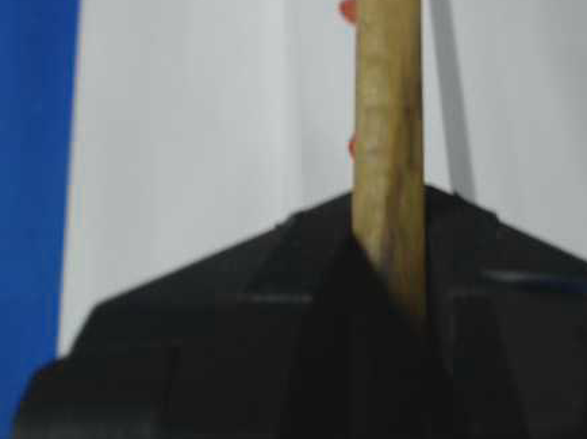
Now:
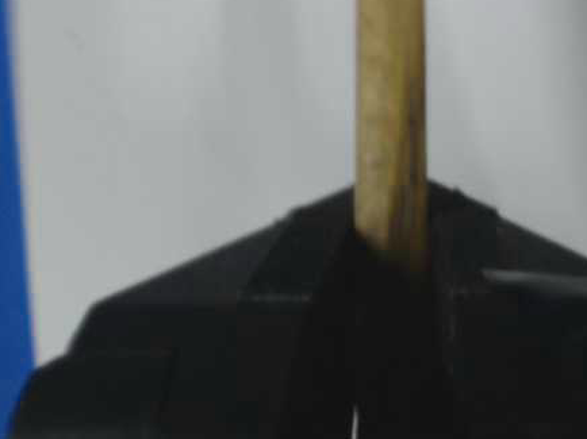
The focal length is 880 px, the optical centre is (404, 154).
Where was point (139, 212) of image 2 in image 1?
out of view
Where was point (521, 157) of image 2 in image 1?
out of view
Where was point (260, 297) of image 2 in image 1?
on the gripper
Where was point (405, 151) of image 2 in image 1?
moved
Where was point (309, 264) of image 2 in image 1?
on the gripper
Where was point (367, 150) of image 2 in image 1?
moved
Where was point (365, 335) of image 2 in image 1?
moved
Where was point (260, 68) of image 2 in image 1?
out of view
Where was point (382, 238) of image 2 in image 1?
moved
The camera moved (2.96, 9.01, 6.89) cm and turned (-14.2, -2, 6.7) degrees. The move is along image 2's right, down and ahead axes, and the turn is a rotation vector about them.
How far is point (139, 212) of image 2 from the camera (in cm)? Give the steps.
Match in image 1: out of view, so can't triangulate
Estimated depth ≈ 24.0 cm
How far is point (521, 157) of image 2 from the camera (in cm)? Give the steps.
Match in image 1: out of view, so can't triangulate
Estimated depth ≈ 23.9 cm
